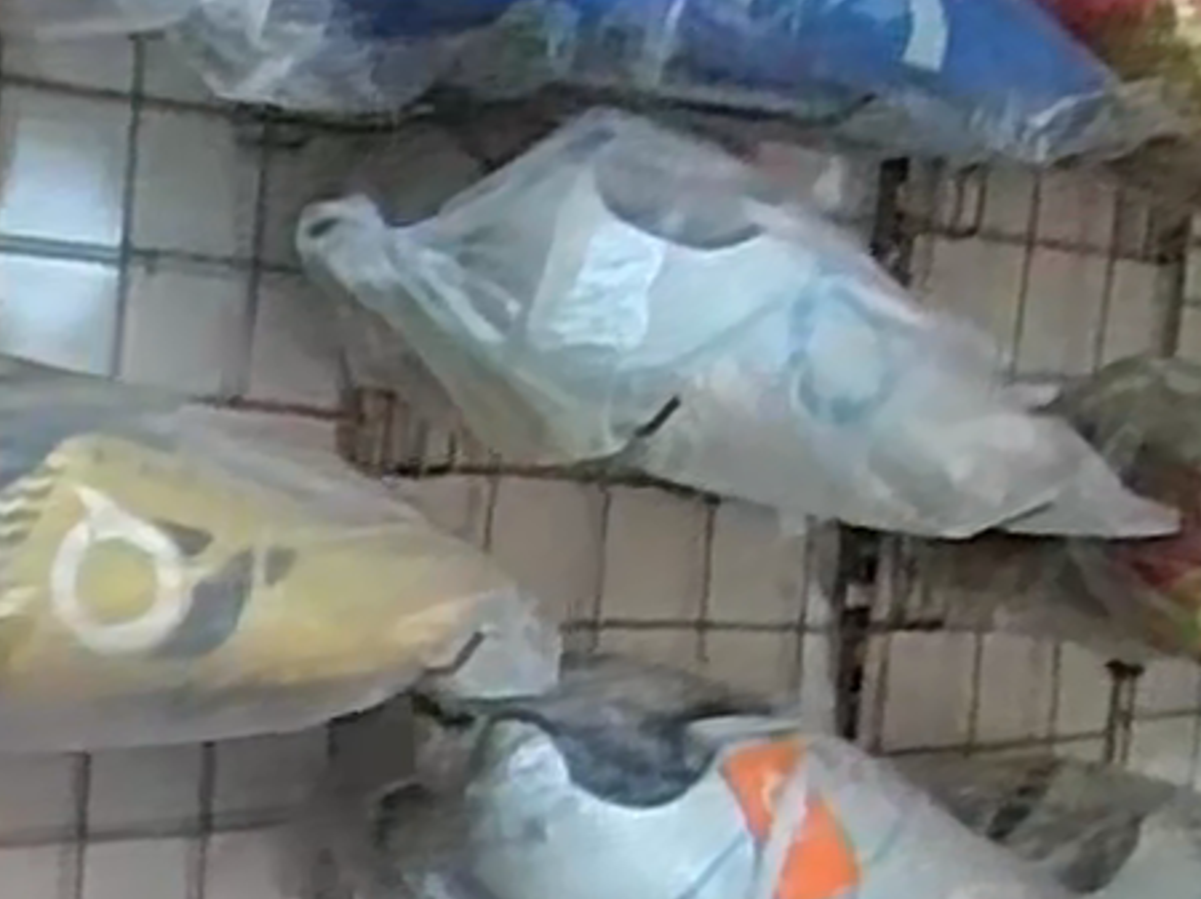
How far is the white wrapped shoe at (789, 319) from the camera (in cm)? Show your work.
Edges: (373, 363), (1171, 512)
True size across the view ≈ 26.1 cm
Size in the image = √((1171 − 373)² + (512 − 363)²) = 812 px
Focal length ≈ 2060 px
Depth = focal length × true size / size in the image = 2060 × 26.1 / 812 = 66.2 cm
